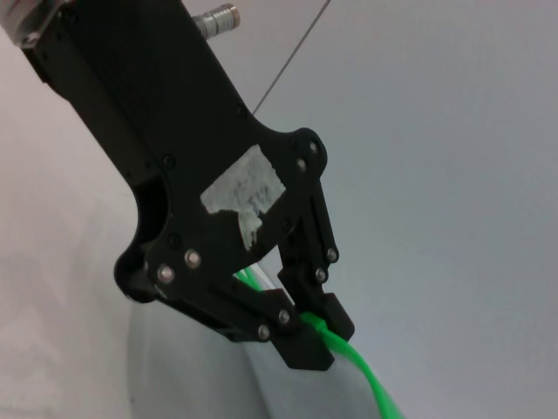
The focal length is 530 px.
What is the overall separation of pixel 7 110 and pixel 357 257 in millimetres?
319

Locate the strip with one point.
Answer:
(349, 354)

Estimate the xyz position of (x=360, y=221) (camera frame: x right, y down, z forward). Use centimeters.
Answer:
(7.3, 1.0, 50.7)

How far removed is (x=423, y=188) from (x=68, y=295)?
0.300 metres

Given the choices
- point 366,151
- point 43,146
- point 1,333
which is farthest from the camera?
point 366,151

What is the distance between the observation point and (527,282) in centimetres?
40.4

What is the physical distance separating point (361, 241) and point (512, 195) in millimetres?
143

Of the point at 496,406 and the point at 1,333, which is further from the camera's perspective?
the point at 496,406

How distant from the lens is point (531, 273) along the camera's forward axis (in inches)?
15.86

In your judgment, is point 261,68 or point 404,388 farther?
point 261,68

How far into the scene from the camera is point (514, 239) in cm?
41.3

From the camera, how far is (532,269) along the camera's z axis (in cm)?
40.3

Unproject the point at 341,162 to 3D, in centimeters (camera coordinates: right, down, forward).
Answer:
(5.6, -4.8, 52.7)

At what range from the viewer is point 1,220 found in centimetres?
32.0

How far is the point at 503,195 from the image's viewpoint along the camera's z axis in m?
0.421

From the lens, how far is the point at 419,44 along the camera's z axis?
48.3cm

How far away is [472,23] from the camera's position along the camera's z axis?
45.3 cm

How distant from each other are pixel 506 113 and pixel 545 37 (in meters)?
0.063
